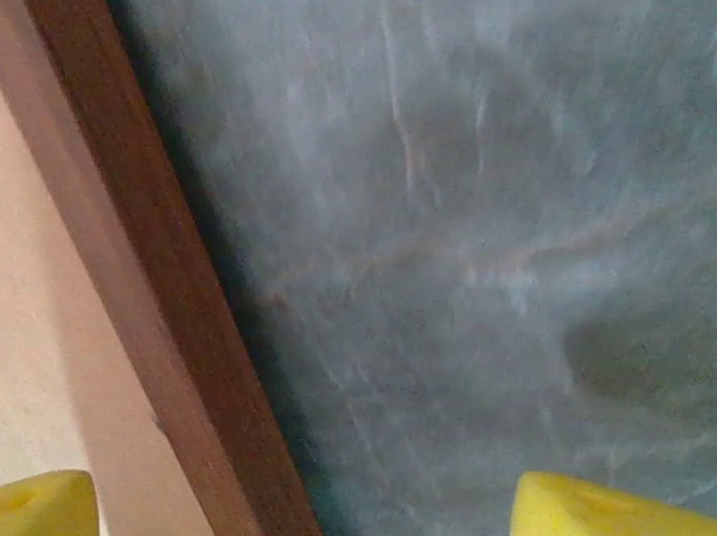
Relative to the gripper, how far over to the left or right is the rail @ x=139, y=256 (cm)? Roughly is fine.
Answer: 3 left
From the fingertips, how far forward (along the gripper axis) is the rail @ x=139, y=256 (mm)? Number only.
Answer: 28
